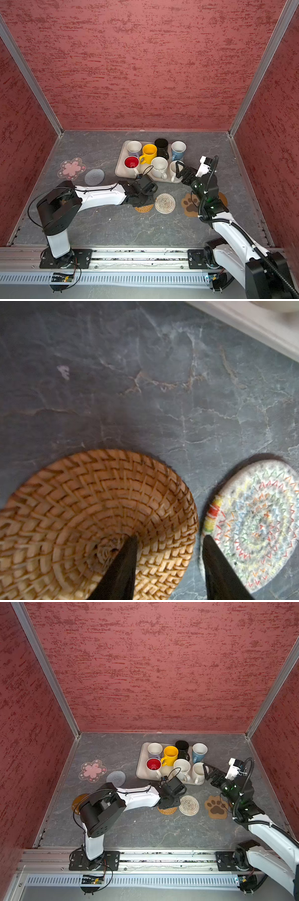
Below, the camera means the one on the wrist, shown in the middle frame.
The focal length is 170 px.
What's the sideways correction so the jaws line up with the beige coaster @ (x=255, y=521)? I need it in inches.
2.6 in right
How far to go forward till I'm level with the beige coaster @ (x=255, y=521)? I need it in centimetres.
2.9 cm
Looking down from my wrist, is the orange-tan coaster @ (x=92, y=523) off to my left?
Yes
